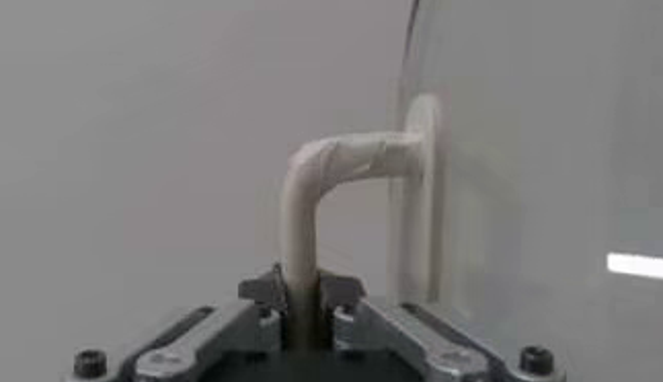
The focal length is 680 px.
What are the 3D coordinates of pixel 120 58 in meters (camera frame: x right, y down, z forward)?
(-0.186, -0.116, 0.572)

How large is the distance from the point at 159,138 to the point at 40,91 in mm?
119

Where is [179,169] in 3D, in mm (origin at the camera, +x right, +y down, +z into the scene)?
(-130, -18, 566)

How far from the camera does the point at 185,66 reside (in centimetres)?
56.9

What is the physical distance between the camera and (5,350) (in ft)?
1.845

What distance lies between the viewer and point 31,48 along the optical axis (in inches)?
22.59

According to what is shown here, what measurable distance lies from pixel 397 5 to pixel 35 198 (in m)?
0.352

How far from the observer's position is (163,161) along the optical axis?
1.860ft

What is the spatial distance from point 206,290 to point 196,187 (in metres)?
0.085

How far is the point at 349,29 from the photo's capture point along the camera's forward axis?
565 millimetres

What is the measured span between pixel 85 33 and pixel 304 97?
0.675 ft

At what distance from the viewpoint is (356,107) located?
560 millimetres

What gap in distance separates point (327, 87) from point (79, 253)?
25.5cm

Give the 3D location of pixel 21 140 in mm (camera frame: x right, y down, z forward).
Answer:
(-274, -44, 570)

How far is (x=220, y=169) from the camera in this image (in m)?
0.565

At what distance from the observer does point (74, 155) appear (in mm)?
569

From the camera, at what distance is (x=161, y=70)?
570mm

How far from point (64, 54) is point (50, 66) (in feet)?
0.056
